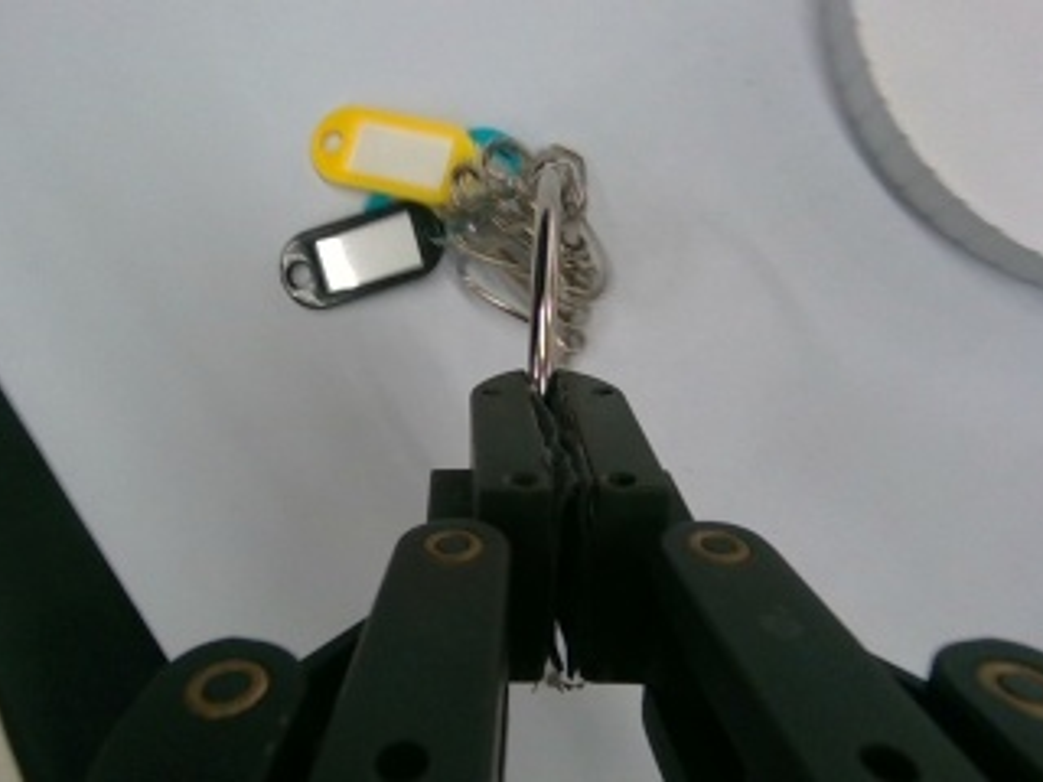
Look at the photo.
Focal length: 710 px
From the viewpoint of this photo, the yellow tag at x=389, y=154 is 7 inches away.
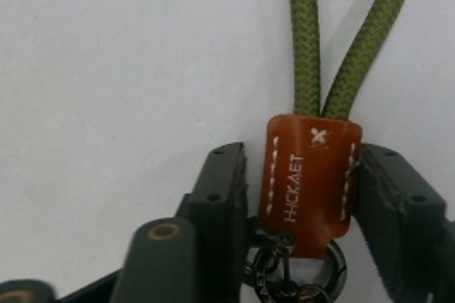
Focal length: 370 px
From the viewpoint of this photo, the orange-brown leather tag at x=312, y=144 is 3 inches away.
